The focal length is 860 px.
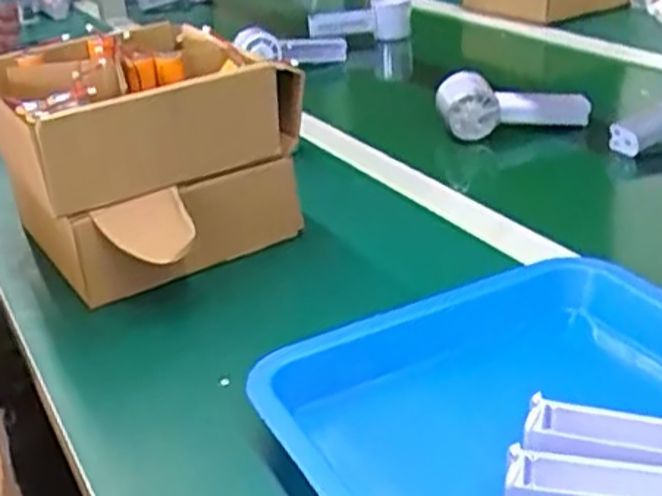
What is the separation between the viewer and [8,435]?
113.8 cm

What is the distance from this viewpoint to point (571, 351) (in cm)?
57.5

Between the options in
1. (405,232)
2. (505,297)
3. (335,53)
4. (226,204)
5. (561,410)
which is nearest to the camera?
(561,410)

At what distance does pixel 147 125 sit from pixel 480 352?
308 millimetres

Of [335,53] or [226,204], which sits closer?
[226,204]

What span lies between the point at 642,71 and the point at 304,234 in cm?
85.8

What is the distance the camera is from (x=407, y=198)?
3.519ft

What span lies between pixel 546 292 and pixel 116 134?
0.339 meters

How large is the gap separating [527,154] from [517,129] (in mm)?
34

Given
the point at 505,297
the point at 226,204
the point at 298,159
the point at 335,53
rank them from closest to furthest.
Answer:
the point at 505,297
the point at 226,204
the point at 298,159
the point at 335,53

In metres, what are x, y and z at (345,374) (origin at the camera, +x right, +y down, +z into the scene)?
(0.009, 0.078, 0.524)

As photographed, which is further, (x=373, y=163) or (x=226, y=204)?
(x=373, y=163)

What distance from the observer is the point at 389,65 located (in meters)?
1.431

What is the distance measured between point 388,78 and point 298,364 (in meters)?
1.007

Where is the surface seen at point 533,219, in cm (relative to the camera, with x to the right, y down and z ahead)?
(24.2, -3.4, 103.0)

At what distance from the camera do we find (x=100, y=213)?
0.618 metres

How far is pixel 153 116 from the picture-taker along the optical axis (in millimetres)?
653

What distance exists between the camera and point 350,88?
144.1 cm

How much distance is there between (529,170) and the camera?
979 mm

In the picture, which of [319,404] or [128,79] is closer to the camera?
[319,404]

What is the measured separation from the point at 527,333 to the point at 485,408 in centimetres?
5.7

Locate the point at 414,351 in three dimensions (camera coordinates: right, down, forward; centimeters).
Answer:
(5.3, 6.6, 54.8)

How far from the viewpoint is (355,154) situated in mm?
1005
